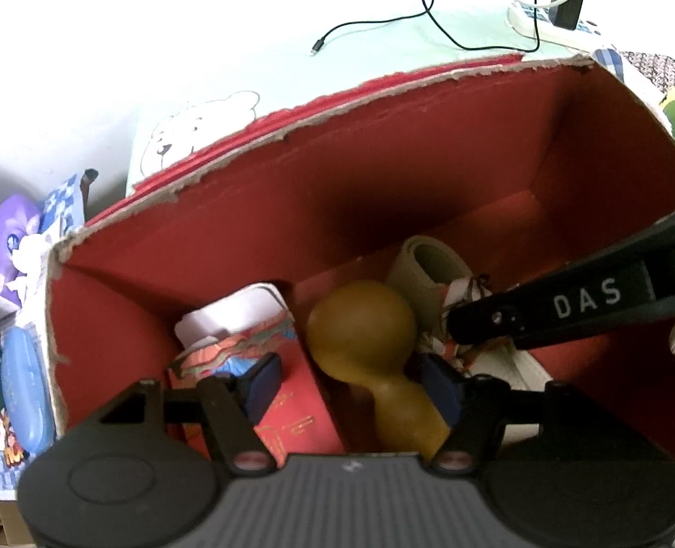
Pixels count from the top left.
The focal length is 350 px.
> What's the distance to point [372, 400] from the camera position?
~195 mm
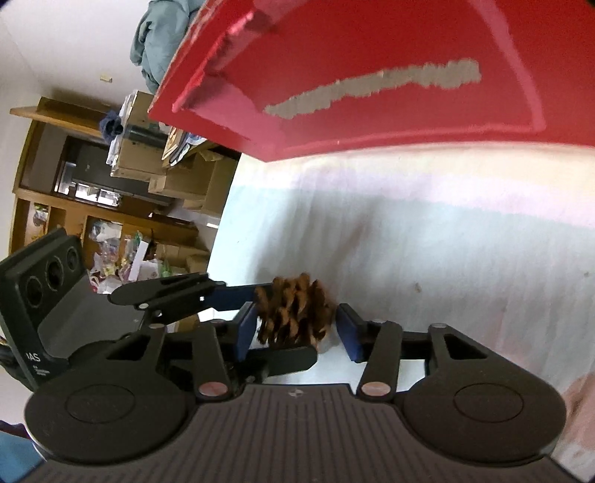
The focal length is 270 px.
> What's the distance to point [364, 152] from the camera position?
~196 mm
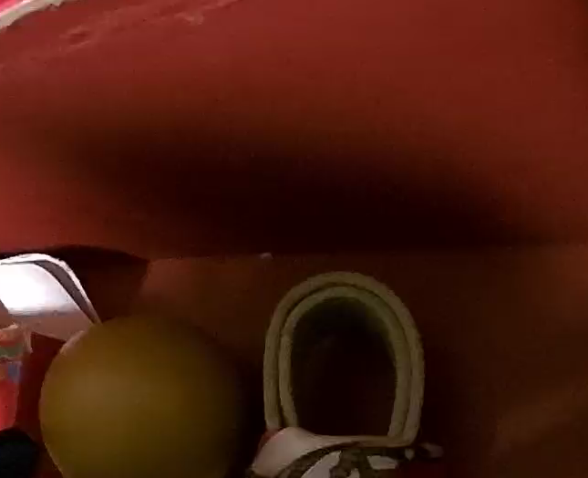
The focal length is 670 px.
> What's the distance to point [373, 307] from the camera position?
~151 mm
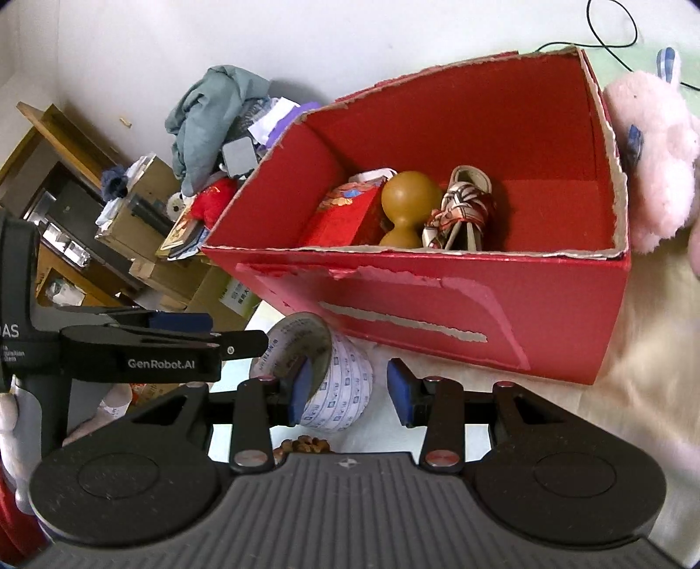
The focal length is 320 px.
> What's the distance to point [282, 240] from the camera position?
~328 mm
